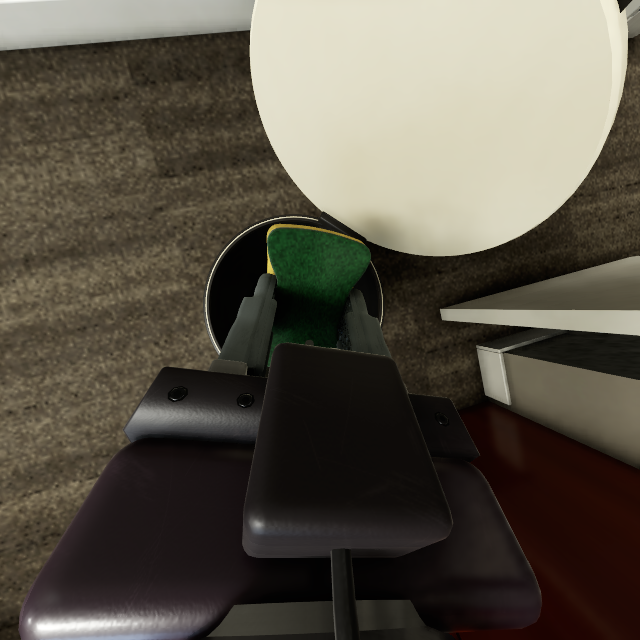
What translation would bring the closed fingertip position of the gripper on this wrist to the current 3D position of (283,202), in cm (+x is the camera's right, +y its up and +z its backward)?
(-9.3, 30.9, -48.6)

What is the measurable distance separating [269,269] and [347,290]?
0.055 meters

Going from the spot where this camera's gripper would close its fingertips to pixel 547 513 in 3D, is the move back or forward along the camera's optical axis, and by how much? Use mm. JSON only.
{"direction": "forward", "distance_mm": 246}

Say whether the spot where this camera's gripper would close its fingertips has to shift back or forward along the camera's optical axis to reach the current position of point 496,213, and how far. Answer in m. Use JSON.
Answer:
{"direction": "forward", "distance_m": 0.025}

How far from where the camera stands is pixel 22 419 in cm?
57.9

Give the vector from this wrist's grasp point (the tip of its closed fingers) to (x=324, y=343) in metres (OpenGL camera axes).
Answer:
(0.010, -0.030, -0.003)

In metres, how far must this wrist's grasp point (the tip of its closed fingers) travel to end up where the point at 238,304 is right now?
0.376

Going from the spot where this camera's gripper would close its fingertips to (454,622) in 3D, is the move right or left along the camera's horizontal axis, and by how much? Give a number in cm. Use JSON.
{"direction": "right", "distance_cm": 3.2}

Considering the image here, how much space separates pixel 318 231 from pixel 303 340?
71 mm

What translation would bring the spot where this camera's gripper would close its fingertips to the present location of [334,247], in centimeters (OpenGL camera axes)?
(1.5, 2.7, 2.5)

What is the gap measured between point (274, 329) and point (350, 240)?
7.1 centimetres

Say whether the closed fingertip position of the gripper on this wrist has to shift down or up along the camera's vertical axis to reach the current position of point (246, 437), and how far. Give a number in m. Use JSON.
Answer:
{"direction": "down", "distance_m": 0.043}

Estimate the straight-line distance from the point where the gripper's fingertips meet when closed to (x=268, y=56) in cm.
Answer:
16.7

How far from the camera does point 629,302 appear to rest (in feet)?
1.149

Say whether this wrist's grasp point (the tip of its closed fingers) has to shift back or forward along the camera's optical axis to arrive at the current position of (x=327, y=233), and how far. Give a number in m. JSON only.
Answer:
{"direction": "back", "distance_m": 0.027}

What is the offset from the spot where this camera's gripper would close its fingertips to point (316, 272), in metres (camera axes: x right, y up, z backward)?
(0.005, 0.014, 0.018)

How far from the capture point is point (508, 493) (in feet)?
1.488

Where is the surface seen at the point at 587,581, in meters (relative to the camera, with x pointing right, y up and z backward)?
(0.358, -0.350, -0.313)

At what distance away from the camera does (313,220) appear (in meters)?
0.317

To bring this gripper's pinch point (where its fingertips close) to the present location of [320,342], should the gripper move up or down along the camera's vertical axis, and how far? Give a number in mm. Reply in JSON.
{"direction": "down", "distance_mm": 30}
